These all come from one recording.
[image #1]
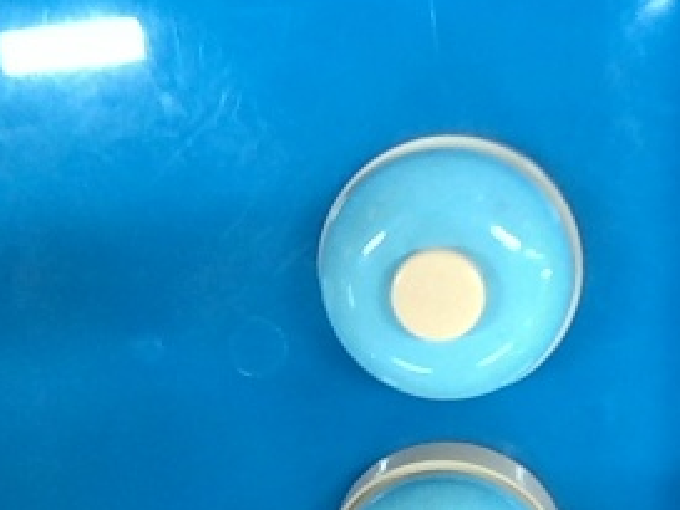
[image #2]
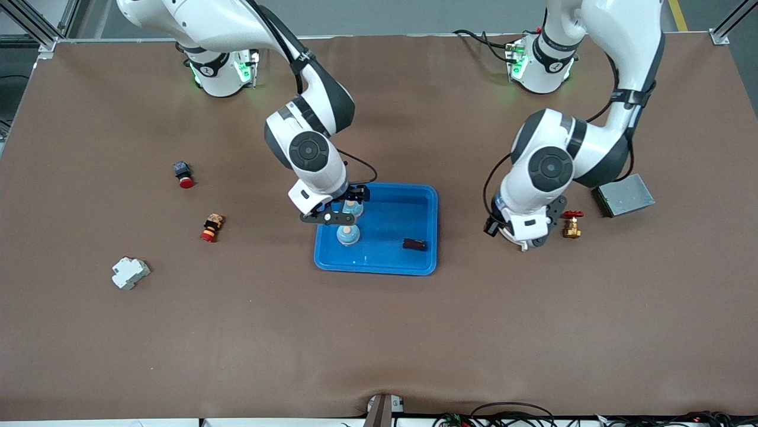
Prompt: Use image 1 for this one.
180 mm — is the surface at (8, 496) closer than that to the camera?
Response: No

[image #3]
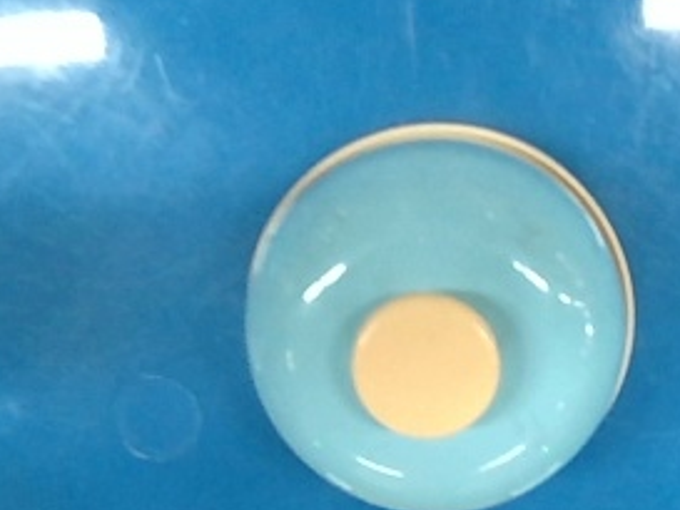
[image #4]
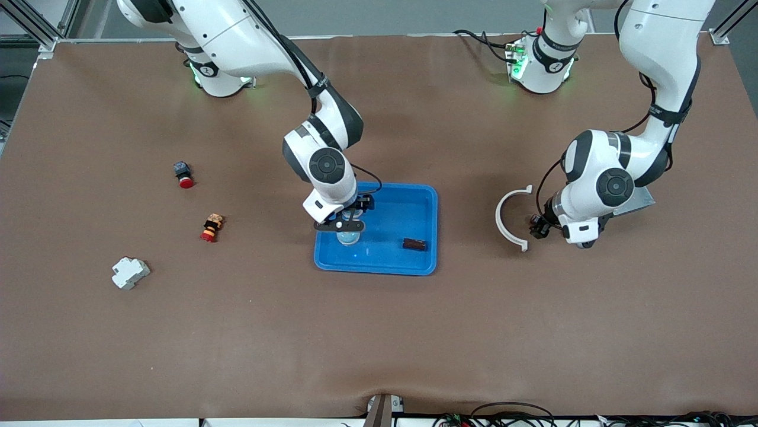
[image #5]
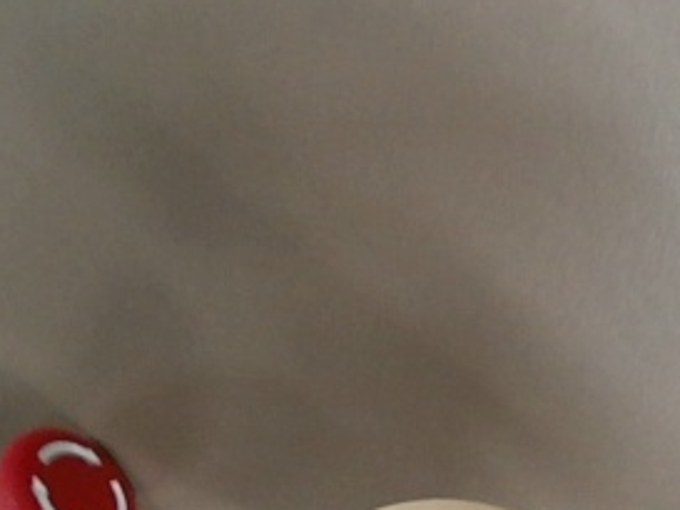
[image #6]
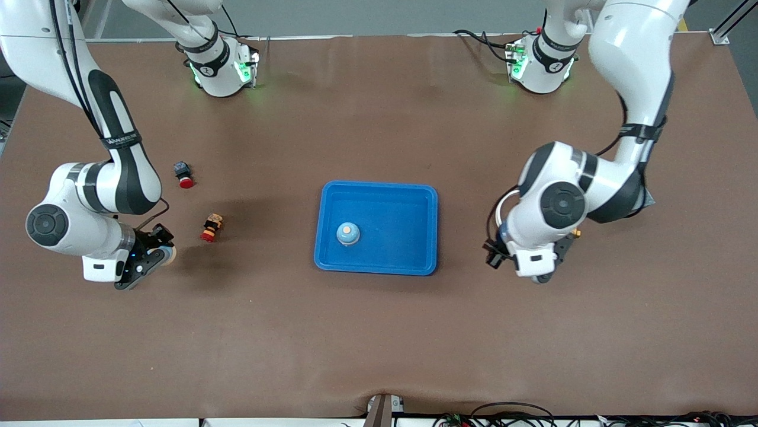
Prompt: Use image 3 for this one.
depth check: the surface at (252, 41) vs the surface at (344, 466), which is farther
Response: The surface at (252, 41)

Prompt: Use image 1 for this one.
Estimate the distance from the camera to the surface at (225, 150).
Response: Around 252 mm

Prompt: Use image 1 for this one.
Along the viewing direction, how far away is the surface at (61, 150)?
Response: Around 260 mm

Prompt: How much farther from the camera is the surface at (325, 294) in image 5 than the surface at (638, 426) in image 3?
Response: 68 mm

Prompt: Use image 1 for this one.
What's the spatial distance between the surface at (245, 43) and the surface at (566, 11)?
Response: Around 78 mm

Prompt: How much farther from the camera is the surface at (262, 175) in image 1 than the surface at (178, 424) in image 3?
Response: 70 mm

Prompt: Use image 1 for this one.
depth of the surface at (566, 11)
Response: Around 230 mm

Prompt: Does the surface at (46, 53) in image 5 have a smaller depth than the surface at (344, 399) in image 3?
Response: No

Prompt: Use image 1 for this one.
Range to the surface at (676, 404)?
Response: Around 237 mm

